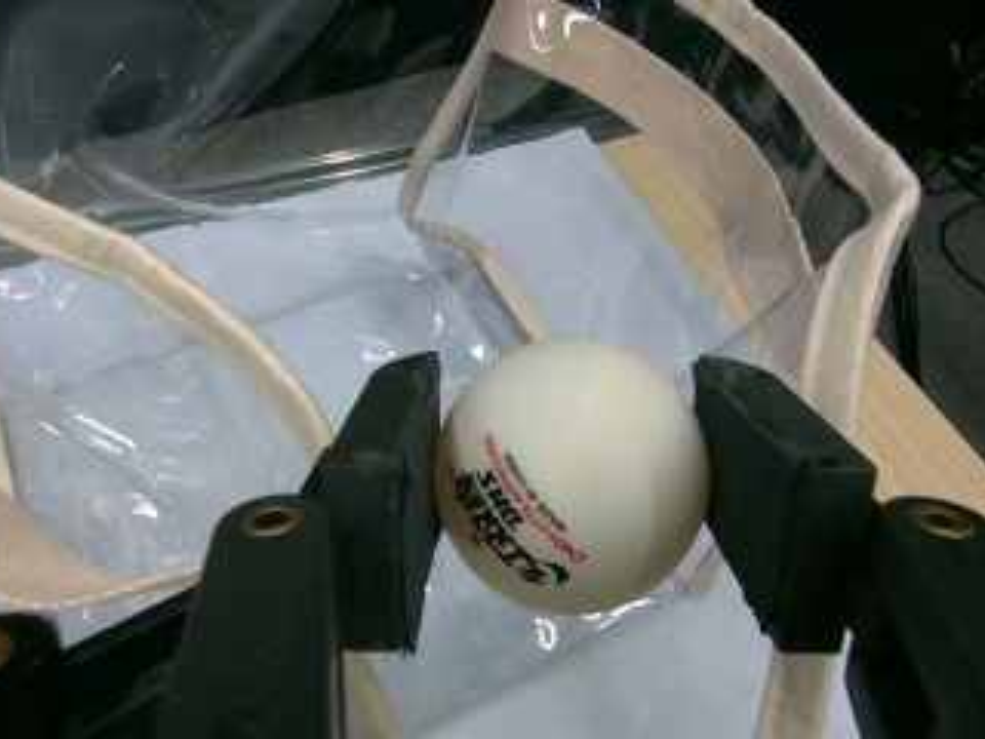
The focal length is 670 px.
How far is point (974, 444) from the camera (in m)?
1.126
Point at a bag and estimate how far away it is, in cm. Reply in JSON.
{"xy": [743, 223], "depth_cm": 20.5}
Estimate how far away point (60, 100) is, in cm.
18.8
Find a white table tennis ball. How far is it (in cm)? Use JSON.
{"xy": [570, 484], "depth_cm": 8.3}
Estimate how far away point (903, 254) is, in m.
1.323
